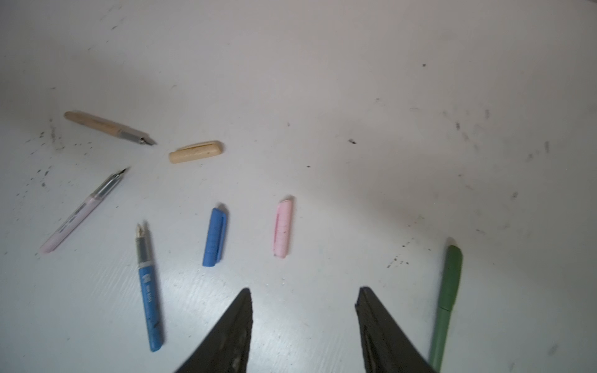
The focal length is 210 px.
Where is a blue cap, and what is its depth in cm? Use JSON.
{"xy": [216, 232], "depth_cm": 22.6}
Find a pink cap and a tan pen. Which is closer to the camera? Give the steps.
Pink cap: pixel (284, 207), depth ≈ 23.0 cm
Tan pen: pixel (85, 119), depth ≈ 25.7 cm
Depths: 23.0 < 25.7
Closer: pink cap
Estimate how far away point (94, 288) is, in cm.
23.2
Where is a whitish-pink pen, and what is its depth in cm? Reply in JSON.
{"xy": [96, 197], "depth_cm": 24.0}
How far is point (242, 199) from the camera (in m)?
0.240
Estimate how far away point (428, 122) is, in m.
0.246
